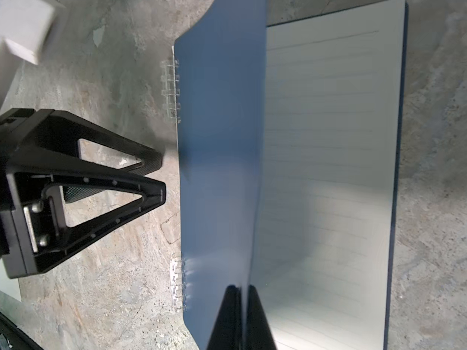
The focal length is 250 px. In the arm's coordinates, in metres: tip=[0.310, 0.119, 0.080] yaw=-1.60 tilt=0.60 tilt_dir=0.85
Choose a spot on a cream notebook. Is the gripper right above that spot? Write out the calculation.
Cream notebook: pixel (334, 56)
Spot straight below the gripper: (293, 228)
Gap right in the image ≈ 0.022 m
Gap up in the image ≈ 0.100 m
Image right, in the arm's axes = (cos(yaw), sin(yaw)) = (cos(-1.60), sin(-1.60)) = (-0.029, -1.000)
Image up, in the arm's axes = (-sin(yaw), cos(yaw)) = (1.000, -0.029)
Move = gap right × image right + gap up × image up = 0.022 × (-0.029, -1.000) + 0.100 × (1.000, -0.029) = (0.099, -0.025) m
Target = tip + move = (0.310, 0.119) + (0.099, -0.025) = (0.409, 0.094) m
Distance to move = √(0.099² + (-0.025)²) = 0.102 m
Lined up (within 0.02 m)? 0.102 ≥ 0.02, so no
